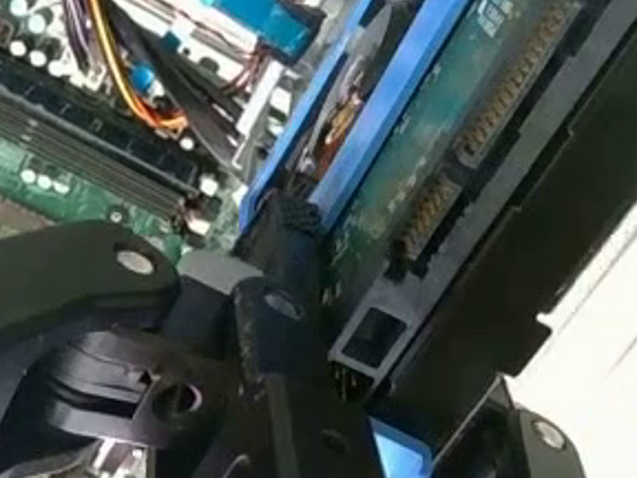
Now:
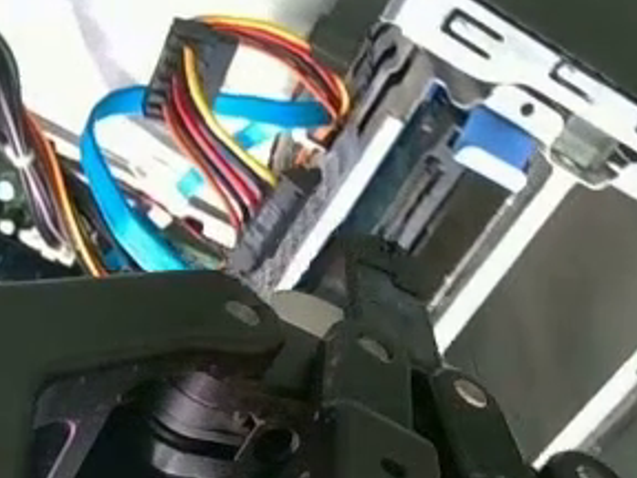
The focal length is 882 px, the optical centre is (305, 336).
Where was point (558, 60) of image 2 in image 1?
out of view
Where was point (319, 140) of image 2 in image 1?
out of view
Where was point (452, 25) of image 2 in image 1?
out of view
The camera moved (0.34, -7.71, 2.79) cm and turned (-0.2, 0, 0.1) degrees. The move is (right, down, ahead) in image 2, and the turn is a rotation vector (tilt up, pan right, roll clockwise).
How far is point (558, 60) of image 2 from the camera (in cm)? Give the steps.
In image 1: out of view, so can't triangulate
Estimated depth ≈ 17.0 cm
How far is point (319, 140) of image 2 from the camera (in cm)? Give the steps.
In image 1: out of view, so can't triangulate
Estimated depth ≈ 27.0 cm
